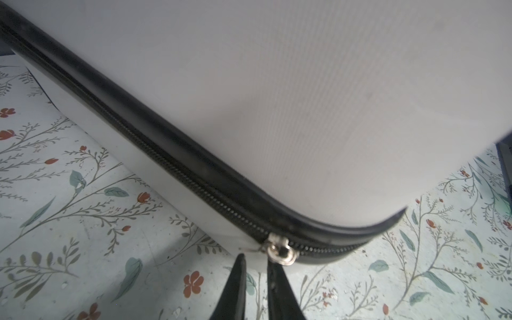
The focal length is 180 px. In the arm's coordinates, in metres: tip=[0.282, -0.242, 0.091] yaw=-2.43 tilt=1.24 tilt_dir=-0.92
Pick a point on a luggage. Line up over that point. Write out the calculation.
Luggage: pixel (288, 115)
Where the gripper would land: (254, 263)
Error right in the image ≈ -0.006 m (measured in the arm's xy plane; from this camera angle, the point appears right of the landing spot)
Error up in the image ≈ 0.009 m
Image right, in the arm's axes = (cos(yaw), sin(yaw)) = (cos(-2.43), sin(-2.43)) = (-0.757, -0.653)
Image up, in the arm's axes = (-sin(yaw), cos(yaw)) = (0.653, -0.757)
Move = error right × image right + error up × image up = -0.006 × (-0.757, -0.653) + 0.009 × (0.653, -0.757) = (0.010, -0.003) m
New position = tip + move = (0.282, -0.242) + (0.010, -0.003) = (0.292, -0.245) m
Distance to move = √(0.010² + (-0.003)²) = 0.010 m
Lined up before the move (within 0.02 m)? 0.010 < 0.02, so yes
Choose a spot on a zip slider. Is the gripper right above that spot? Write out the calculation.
Zip slider: pixel (287, 251)
Where the gripper would land: (254, 263)
Error right in the image ≈ 0.007 m
Error up in the image ≈ -0.004 m
Image right, in the arm's axes = (cos(yaw), sin(yaw)) = (cos(-2.43), sin(-2.43)) = (-0.757, -0.653)
Image up, in the arm's axes = (-sin(yaw), cos(yaw)) = (0.653, -0.757)
Move = error right × image right + error up × image up = 0.007 × (-0.757, -0.653) + (-0.004) × (0.653, -0.757) = (-0.008, -0.002) m
New position = tip + move = (0.282, -0.242) + (-0.008, -0.002) = (0.274, -0.244) m
Distance to move = √((-0.008)² + (-0.002)²) = 0.008 m
Lined up (within 0.02 m)? 0.008 < 0.02, so yes
